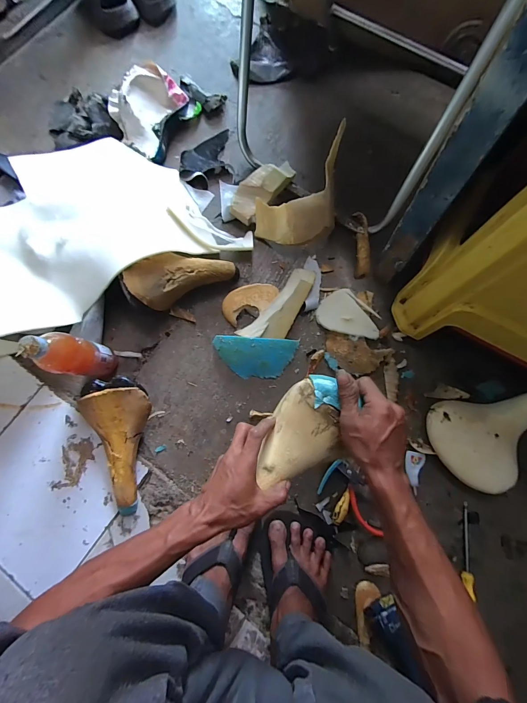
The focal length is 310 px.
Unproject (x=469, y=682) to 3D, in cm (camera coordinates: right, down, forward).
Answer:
(19.0, 30.6, 29.0)

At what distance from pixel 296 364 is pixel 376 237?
0.331 metres

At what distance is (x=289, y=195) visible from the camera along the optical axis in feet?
2.460

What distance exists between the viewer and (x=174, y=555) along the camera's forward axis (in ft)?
1.236

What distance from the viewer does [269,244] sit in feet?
2.426

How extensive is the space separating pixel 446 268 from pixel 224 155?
60.8cm

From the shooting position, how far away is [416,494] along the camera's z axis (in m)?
0.593

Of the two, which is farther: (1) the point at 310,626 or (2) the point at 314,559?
(2) the point at 314,559

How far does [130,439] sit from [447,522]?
2.009 feet

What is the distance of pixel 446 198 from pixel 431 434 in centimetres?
41.6

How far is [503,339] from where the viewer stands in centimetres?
52.6

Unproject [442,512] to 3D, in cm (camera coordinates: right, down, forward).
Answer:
(33.6, 30.1, 58.8)

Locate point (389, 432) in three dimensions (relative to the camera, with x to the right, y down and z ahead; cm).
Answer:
(15.3, 9.8, 38.0)

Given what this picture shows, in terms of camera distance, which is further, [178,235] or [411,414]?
[178,235]

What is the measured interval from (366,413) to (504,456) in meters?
0.371

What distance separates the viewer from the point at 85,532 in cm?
59.5

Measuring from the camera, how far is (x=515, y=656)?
1.786ft

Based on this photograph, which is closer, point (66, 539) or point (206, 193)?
point (66, 539)

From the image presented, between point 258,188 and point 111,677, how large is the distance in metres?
0.786

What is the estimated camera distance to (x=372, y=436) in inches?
14.83

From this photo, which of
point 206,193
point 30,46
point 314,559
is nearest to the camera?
point 314,559

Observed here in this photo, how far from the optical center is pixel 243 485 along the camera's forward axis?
0.401 meters

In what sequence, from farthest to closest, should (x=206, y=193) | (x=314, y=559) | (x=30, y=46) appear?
(x=30, y=46) → (x=206, y=193) → (x=314, y=559)
